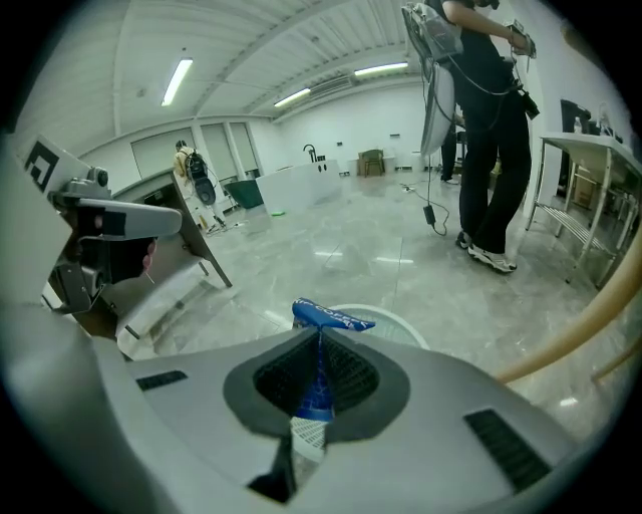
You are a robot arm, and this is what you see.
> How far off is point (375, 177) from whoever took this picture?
About 320cm.
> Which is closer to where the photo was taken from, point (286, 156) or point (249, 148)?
Point (249, 148).
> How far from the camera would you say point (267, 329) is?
About 59cm.
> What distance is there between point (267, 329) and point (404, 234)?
About 100cm.
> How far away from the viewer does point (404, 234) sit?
About 96cm.
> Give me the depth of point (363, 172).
About 370cm.
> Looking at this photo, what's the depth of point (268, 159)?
About 453cm.
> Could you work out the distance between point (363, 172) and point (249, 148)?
About 367cm.
